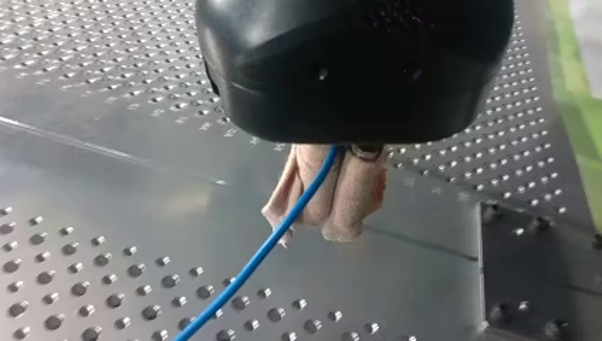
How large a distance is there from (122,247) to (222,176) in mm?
80

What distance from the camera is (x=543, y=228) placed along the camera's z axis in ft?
0.958

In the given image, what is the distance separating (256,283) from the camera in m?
0.239

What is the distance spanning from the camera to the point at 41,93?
0.337m

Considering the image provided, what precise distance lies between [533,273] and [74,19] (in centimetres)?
45.7

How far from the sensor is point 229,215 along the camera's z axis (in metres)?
0.272

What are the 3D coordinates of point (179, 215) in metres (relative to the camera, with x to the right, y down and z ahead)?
(-0.078, 0.019, 0.267)

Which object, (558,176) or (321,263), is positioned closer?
(321,263)

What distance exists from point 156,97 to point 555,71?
420mm

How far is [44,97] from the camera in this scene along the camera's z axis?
33.3 cm

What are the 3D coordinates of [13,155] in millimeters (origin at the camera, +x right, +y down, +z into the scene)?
(-193, -19, 285)

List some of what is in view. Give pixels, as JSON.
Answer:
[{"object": "thin blue cable", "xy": [261, 249]}]

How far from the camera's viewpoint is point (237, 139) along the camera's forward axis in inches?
12.83

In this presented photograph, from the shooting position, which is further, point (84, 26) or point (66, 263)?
point (84, 26)

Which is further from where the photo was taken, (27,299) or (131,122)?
(131,122)

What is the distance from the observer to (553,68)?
0.483m

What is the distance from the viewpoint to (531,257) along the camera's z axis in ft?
0.894

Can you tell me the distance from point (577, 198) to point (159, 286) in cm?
30.0
